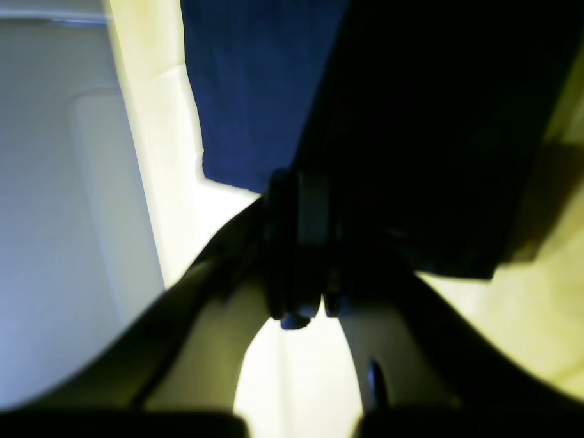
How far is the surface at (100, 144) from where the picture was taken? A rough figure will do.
That's 64 cm.
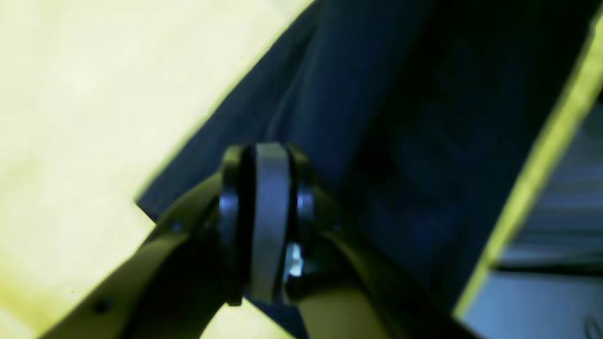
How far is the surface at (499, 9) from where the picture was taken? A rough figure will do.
That's 31 cm.
